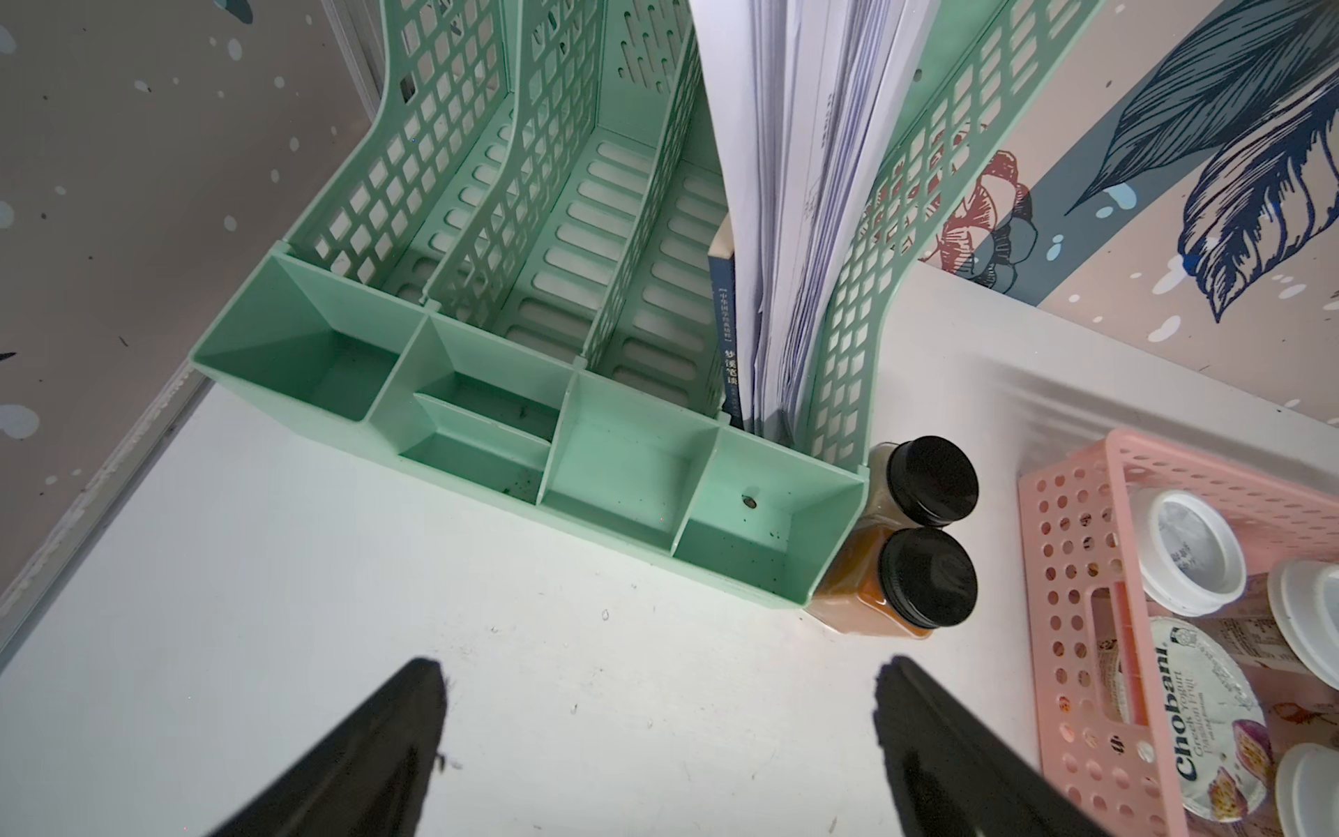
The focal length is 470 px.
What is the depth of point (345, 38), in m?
0.377
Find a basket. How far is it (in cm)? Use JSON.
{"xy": [1109, 759], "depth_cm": 25.8}
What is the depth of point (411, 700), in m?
0.083
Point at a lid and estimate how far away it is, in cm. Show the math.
Location: (927, 573)
Endpoints: (880, 584), (974, 570)
Size in the image = sqrt((974 - 880)^2 + (584 - 570)^2) = 95 px
Real size: about 4.5 cm
Distance = focal length * real size / size in the image = 470 * 4.5 / 95 = 22.3 cm
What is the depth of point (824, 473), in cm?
25.4
